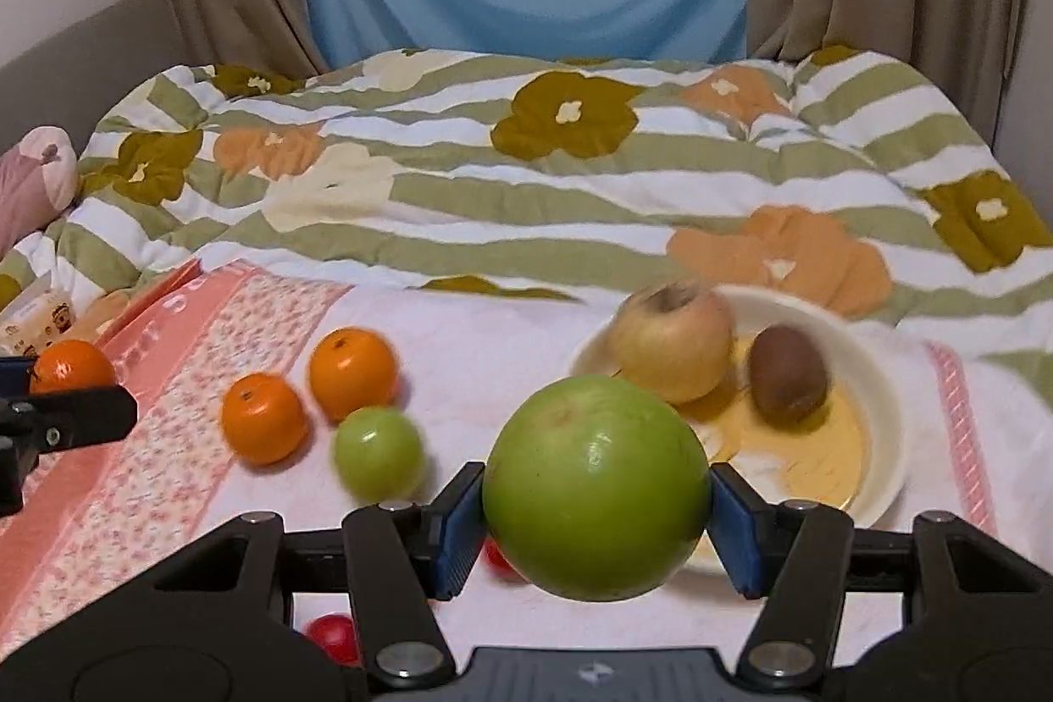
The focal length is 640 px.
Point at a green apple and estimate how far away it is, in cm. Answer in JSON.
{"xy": [597, 488], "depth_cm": 11.3}
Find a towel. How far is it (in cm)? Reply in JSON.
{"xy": [449, 348], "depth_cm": 42.3}
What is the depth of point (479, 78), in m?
1.135
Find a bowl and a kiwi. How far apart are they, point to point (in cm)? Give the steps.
Bowl: pixel (881, 416), depth ~ 33.2 cm
Kiwi: pixel (789, 371), depth ~ 33.9 cm
Difference in the image plane ~ 6.1 cm
Depth difference = 33.9 - 33.2 = 0.7 cm
Total distance = sqrt(difference in the image plane**2 + depth difference**2) = sqrt(6.1**2 + 0.7**2) = 6.1 cm
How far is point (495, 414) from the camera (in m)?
0.377
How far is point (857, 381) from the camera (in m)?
0.356
